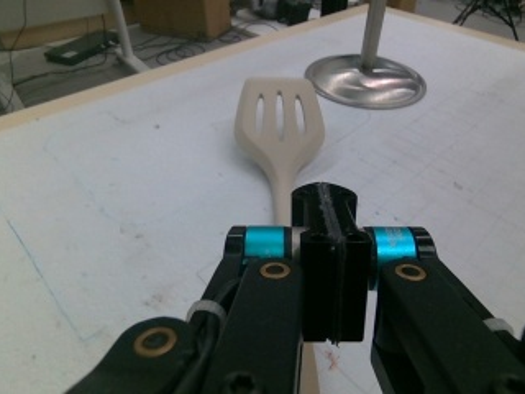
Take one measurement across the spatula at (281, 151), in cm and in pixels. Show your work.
Real span ≈ 6.0 cm
Edge pixels: (246, 151), (317, 151)
Span in pixels = 317 - 246 = 71 px
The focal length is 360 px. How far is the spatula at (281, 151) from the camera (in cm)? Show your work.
Distance from the camera = focal length × real span / span in pixels = 360 × 6.0 / 71 = 30.4 cm
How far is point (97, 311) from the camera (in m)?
0.205
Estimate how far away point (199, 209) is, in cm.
26.8
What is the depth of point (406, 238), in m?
0.079
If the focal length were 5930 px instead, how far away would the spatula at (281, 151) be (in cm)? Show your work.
Distance from the camera = focal length × real span / span in pixels = 5930 × 6.0 / 71 = 501.1 cm
